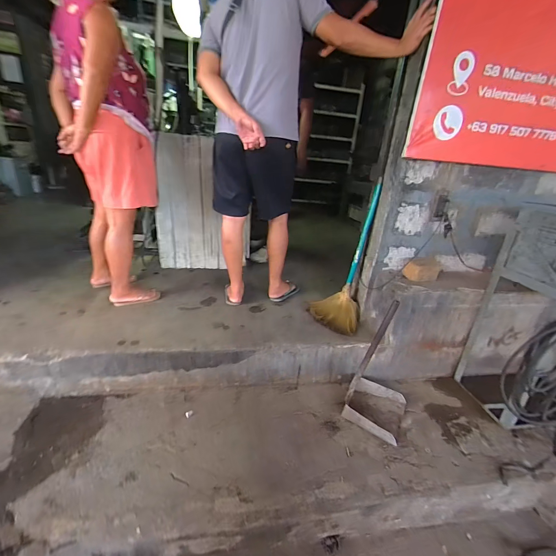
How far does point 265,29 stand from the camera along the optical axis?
116.3cm

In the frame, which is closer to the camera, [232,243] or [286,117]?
[286,117]

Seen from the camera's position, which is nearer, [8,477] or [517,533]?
[8,477]

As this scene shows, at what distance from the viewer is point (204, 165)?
6.334 ft

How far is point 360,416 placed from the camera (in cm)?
121.8

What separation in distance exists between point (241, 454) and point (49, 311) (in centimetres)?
117.0

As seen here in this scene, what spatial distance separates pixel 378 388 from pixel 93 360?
4.248ft

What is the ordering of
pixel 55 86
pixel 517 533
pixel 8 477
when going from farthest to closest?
pixel 55 86, pixel 517 533, pixel 8 477

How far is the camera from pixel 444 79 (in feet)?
4.08

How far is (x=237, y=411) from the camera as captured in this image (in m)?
1.30

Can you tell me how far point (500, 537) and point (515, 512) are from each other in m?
0.14

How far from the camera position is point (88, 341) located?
50.15 inches

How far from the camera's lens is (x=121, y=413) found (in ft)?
4.08

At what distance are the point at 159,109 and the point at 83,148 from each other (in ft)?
2.62

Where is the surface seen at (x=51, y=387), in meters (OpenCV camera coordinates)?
(-0.979, 0.472, 1.282)

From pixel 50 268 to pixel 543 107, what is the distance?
282.1cm

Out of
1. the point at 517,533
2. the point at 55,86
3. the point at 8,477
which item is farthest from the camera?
the point at 55,86

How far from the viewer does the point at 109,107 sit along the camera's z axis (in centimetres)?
123.8

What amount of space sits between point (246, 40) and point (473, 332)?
178.2cm

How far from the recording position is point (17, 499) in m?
0.91

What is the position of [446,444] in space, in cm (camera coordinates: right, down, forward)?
(70.3, 69.2, 123.7)

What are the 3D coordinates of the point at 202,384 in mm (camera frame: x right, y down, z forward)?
(-352, 497, 1392)
